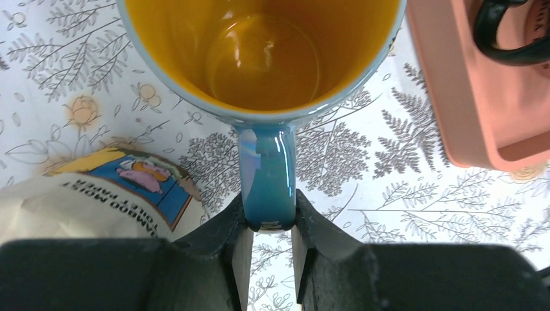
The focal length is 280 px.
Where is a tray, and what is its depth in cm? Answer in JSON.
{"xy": [484, 145], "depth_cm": 18.7}
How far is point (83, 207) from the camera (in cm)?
10.0
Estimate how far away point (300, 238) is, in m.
0.094
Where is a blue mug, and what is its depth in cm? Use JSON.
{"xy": [264, 59], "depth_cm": 14.2}
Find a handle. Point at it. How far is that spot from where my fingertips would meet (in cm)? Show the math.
Where the fingertips would meet: pixel (272, 193), depth ≈ 14.9 cm
Handle: pixel (266, 142), depth ≈ 9.5 cm
Forward = object depth - fingertip depth = 9.5 - 14.9 = -5.4 cm
Right of the fingertips ≈ -0.1 cm
Down from the fingertips ≈ -2.4 cm
Distance = sqrt(forward^2 + right^2 + down^2) = sqrt((-5.4)^2 + (-0.1)^2 + (-2.4)^2) = 5.9 cm
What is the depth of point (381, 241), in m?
0.234
